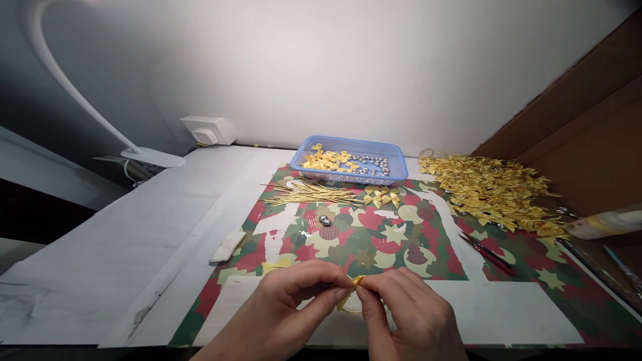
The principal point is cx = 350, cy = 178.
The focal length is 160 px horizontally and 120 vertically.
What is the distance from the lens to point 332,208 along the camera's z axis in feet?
1.106

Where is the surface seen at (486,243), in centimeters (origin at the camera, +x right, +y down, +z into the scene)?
(26.3, 16.6, 31.0)

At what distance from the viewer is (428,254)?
0.921 feet

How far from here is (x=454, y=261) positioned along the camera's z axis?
0.910 feet

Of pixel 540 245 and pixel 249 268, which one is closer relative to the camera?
pixel 249 268

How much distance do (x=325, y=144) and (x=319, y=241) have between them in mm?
345

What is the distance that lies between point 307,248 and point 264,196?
0.552 ft

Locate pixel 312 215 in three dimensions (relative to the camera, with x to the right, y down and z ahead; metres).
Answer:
(-0.075, 0.096, 0.317)

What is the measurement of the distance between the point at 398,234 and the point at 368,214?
0.244ft

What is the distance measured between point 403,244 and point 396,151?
30.6cm

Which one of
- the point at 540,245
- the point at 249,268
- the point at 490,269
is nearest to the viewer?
the point at 249,268

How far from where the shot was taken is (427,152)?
0.520 metres

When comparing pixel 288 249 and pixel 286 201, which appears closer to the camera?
pixel 288 249

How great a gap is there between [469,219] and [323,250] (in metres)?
0.320

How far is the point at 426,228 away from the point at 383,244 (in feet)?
0.340

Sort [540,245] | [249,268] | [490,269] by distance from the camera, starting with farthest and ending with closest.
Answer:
1. [540,245]
2. [490,269]
3. [249,268]

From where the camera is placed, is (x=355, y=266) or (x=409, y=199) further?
(x=409, y=199)

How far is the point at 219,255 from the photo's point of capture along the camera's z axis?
0.789 feet

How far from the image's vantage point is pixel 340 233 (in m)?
0.294

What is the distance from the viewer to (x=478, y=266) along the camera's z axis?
27.4 cm

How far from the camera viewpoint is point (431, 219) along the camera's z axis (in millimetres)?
343

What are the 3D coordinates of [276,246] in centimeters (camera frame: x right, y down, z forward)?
(-12.1, 14.6, 26.4)

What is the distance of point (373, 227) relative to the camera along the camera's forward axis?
31.1 centimetres
